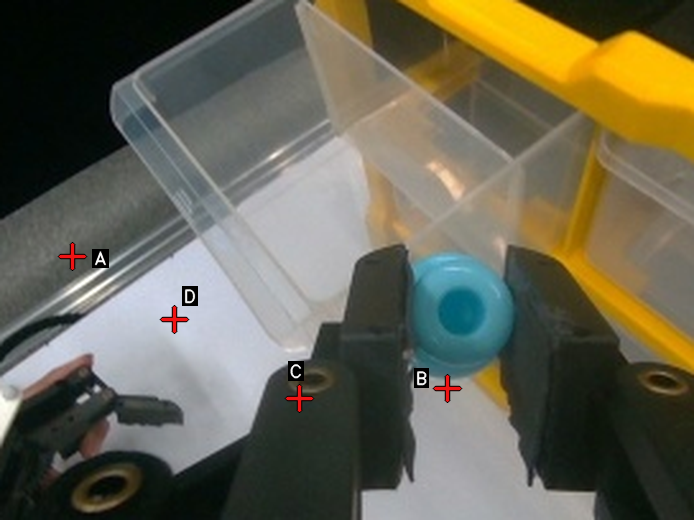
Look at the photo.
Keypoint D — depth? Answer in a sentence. The estimated depth of keypoint D from the camera is 49.0 cm.
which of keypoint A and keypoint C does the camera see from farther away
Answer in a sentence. When keypoint A and keypoint C are compared by camera distance, the farther is keypoint A.
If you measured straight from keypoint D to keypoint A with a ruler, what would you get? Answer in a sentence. Keypoint D and keypoint A are 106.8 cm apart.
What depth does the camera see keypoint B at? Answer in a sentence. Measured from the camera, keypoint B is 41.0 cm away.
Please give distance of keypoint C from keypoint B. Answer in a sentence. The Euclidean distance from keypoint C to keypoint B measures 36.1 cm.
